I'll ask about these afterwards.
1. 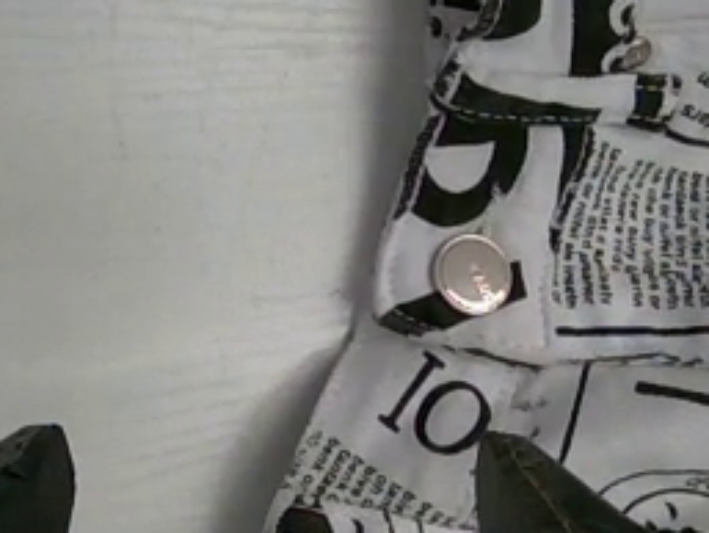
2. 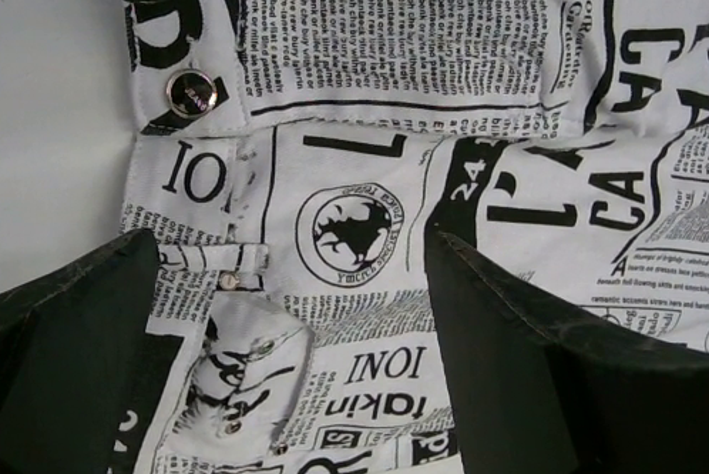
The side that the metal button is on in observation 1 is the right.
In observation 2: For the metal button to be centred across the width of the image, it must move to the right.
